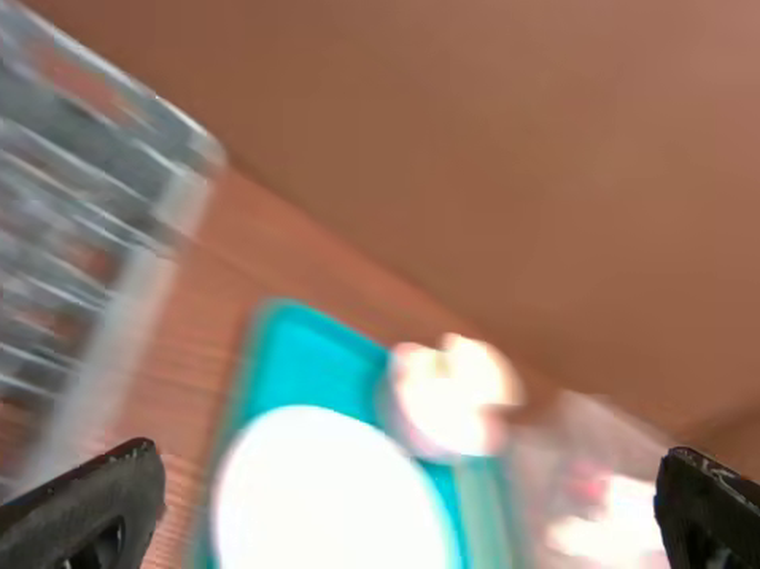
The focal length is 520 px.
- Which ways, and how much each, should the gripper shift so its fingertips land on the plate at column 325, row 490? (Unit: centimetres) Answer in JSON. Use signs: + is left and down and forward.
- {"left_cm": 6.6, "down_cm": 24.2, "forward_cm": 21.3}
